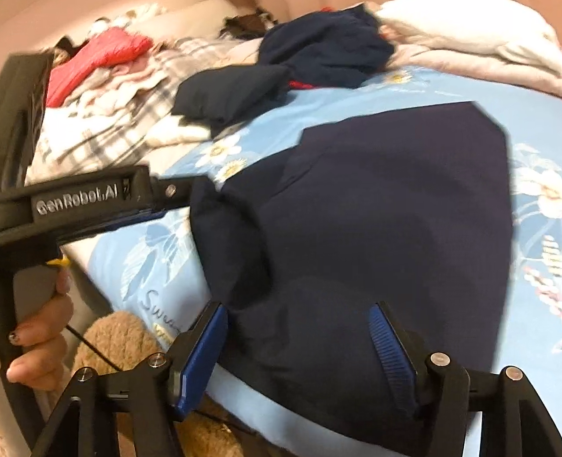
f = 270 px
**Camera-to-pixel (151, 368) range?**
70 mm

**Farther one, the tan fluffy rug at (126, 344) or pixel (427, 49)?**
Pixel (427, 49)

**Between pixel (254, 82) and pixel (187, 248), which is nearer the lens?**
Pixel (187, 248)

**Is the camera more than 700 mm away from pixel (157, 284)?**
No

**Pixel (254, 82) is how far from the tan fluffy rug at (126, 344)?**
561 mm

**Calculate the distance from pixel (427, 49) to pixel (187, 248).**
771 mm

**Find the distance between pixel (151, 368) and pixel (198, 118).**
627 mm

